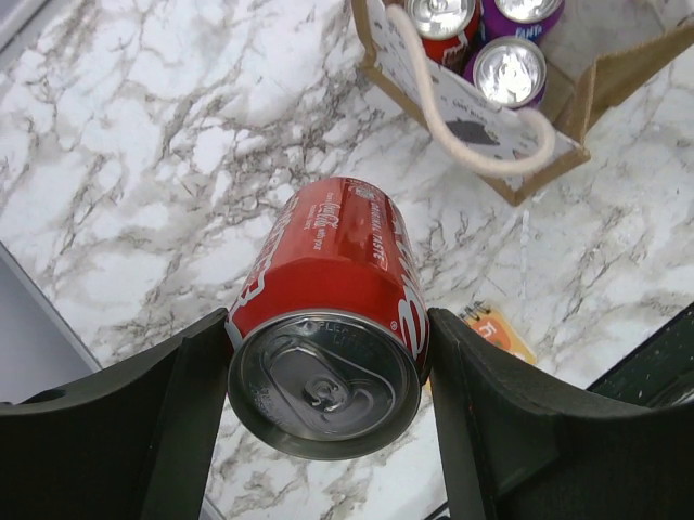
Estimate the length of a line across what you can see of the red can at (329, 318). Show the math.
Actual span: about 5.8 cm
Opposite edges: (228, 318), (427, 318)
Span in the image = 427 - 228 = 199 px
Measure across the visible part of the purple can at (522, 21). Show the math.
Actual span: about 5.6 cm
Opposite edges: (483, 21), (557, 21)
Span in the image = 557 - 483 = 74 px
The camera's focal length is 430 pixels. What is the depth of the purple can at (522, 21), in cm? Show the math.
Distance from the camera = focal length * actual span / span in the image = 430 * 5.6 / 74 = 32.5 cm
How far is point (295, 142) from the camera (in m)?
0.459
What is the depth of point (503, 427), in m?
0.072
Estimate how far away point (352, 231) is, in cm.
13.7
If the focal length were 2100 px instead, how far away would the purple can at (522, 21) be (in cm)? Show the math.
Distance from the camera = focal length * actual span / span in the image = 2100 * 5.6 / 74 = 158.9 cm
